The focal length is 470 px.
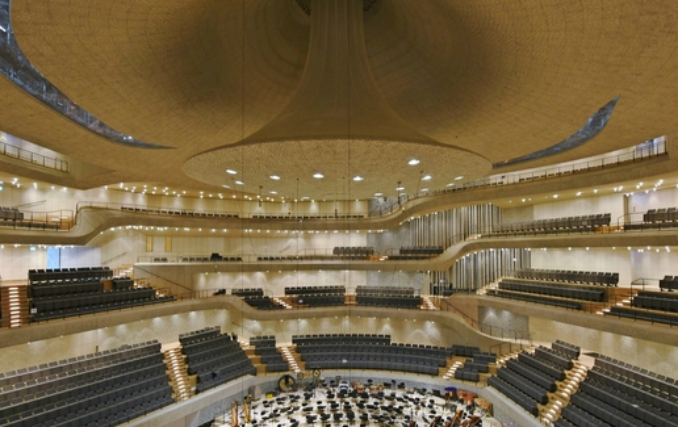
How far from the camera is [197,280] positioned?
29296 millimetres

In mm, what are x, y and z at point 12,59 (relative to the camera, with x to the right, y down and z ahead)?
(-8651, -4042, 12729)

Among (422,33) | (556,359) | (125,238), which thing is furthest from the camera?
(125,238)

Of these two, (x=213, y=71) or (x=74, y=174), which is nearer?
(x=213, y=71)

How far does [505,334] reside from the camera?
25.1 meters

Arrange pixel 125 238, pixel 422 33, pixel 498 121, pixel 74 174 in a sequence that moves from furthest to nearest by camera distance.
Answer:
pixel 125 238
pixel 74 174
pixel 498 121
pixel 422 33

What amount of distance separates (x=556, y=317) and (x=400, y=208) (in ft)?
42.1

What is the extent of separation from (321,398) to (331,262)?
10106mm

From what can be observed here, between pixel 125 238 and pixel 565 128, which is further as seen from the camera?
pixel 125 238

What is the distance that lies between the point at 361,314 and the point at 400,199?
8387 mm

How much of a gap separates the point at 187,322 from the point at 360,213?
52.7 ft

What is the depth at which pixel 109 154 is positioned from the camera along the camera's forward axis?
765 inches

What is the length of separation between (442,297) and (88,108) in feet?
69.7

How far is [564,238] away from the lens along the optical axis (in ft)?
70.5

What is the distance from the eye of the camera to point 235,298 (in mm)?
26365

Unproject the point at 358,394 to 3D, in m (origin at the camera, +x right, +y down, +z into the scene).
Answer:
(0.86, 8.18, 20.59)

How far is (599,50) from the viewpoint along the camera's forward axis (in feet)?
33.8

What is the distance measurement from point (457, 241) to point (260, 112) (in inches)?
723

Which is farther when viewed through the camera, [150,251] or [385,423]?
[150,251]

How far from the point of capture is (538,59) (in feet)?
37.5

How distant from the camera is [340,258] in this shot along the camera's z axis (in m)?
30.2

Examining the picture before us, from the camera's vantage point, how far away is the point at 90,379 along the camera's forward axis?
1721 cm

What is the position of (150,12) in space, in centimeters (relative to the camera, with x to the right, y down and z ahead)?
(-382, -405, 979)
